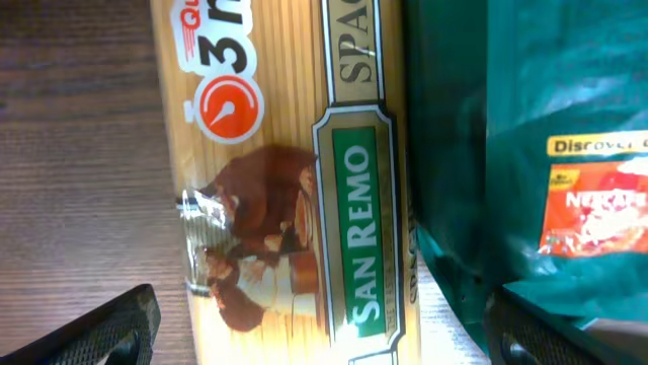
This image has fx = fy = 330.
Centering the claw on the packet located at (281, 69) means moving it 11 millimetres to the left and 62 millimetres up.
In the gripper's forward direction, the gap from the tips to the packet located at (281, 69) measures 25 millimetres.
